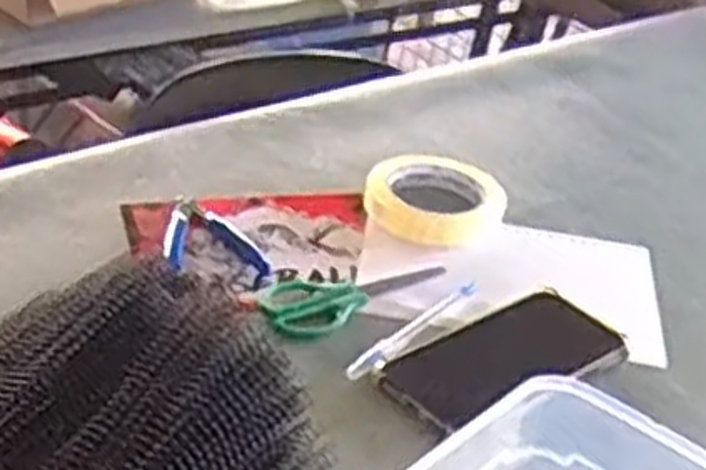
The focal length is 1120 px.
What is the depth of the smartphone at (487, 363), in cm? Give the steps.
Opposite edges: (398, 402), (598, 320)
Actual size across the view ~ 14.1 cm
Size in pixels = sqrt((598 - 398)**2 + (402 - 320)**2) = 216 px
Depth = focal length * actual size / size in pixels = 1120 * 14.1 / 216 = 73.1 cm
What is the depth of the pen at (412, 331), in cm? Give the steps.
Opposite edges: (347, 378), (476, 288)
Actual size across the view ~ 10.6 cm
Size in pixels = sqrt((476 - 347)**2 + (378 - 288)**2) = 157 px
Depth = focal length * actual size / size in pixels = 1120 * 10.6 / 157 = 75.6 cm
